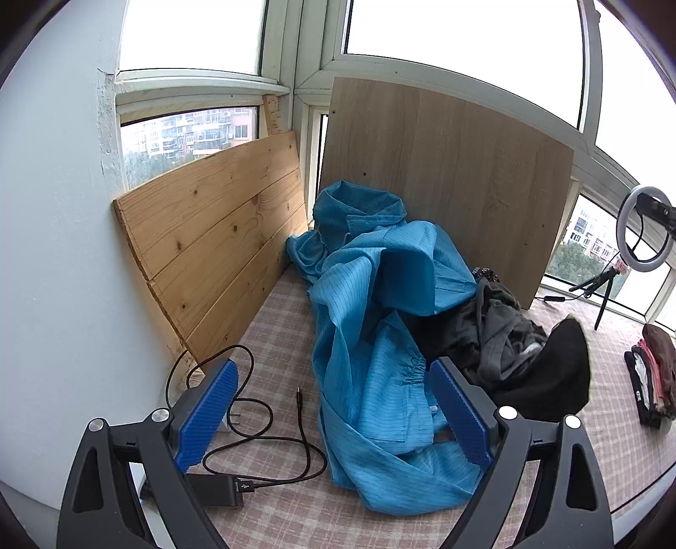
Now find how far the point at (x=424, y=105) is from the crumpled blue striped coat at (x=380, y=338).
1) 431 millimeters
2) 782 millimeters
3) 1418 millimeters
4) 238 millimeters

1

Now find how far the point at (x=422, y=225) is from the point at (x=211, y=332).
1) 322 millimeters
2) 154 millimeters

1

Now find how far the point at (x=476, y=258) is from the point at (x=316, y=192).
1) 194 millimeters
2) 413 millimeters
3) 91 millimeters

2

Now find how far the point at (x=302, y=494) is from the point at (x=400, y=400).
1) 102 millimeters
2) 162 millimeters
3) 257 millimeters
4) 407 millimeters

2

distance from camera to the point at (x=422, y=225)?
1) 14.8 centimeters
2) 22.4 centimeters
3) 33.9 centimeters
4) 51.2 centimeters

3

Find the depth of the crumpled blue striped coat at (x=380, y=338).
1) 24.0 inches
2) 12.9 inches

2

